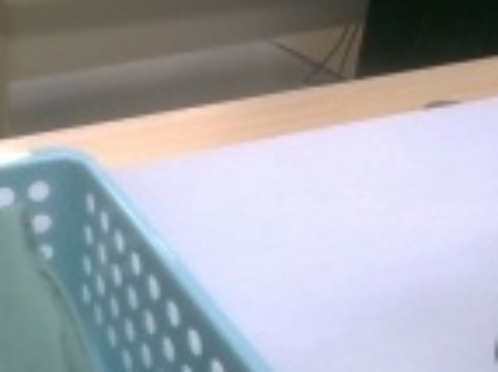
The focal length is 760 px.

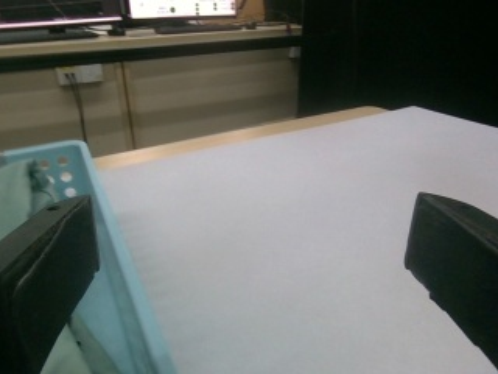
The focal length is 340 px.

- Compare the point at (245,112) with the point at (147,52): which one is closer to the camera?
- The point at (147,52) is closer to the camera.
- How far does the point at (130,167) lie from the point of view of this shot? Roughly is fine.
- Looks like 439 mm.
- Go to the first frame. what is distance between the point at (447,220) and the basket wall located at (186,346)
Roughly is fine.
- ~262 mm
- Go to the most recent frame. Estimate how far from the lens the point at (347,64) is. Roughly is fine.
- Around 1502 mm.
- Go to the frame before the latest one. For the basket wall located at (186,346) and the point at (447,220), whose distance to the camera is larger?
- the point at (447,220)
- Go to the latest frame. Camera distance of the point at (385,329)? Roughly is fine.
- Roughly 228 mm from the viewpoint.
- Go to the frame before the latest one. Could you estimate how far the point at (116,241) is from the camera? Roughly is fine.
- I'd say 287 mm.
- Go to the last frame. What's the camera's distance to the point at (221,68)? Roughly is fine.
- Its depth is about 1664 mm.
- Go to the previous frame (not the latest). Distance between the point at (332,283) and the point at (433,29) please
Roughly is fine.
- Looks like 1371 mm.
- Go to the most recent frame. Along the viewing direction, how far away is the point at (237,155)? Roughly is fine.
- 479 mm from the camera.
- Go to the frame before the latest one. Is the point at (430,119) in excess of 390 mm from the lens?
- yes
